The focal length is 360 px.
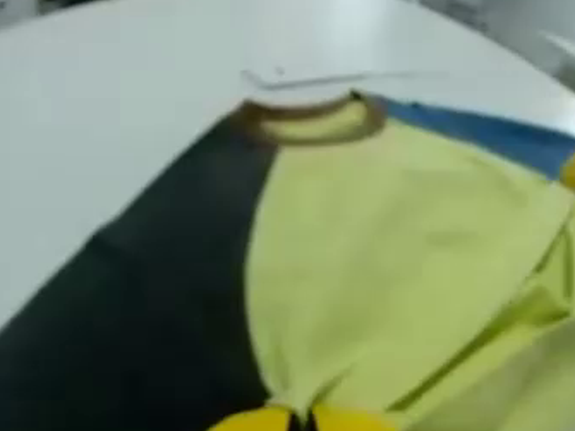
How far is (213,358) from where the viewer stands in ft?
0.468

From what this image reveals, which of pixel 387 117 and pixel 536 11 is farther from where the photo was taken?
pixel 536 11

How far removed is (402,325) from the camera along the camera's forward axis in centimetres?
15.2

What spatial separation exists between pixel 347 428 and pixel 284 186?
0.153 m

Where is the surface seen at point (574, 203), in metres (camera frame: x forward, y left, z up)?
(0.240, -0.242, 0.017)

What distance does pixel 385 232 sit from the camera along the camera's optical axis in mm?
195

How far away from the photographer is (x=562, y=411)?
124 mm

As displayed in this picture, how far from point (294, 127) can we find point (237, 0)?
1.612 ft

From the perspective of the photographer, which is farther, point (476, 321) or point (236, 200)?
point (236, 200)

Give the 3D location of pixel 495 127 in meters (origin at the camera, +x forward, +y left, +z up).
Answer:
(0.340, -0.221, 0.099)

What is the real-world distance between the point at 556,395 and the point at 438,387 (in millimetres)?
80

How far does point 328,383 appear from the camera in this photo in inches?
4.68

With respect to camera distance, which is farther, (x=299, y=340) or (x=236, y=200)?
(x=236, y=200)

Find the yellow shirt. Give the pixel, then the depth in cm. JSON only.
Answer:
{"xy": [423, 263], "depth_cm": 18.7}

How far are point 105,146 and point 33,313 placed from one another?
0.455ft

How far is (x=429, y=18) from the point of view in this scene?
769 millimetres

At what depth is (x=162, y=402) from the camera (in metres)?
0.126

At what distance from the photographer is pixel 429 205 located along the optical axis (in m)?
0.219
